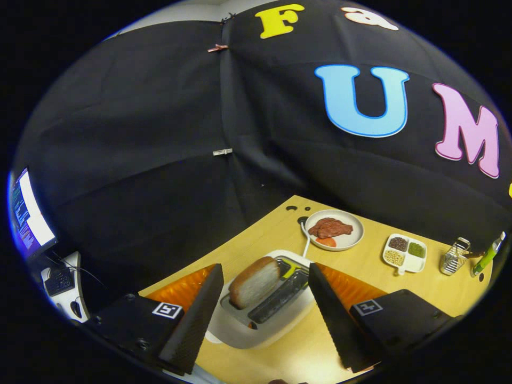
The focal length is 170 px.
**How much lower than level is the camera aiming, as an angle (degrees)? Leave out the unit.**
28

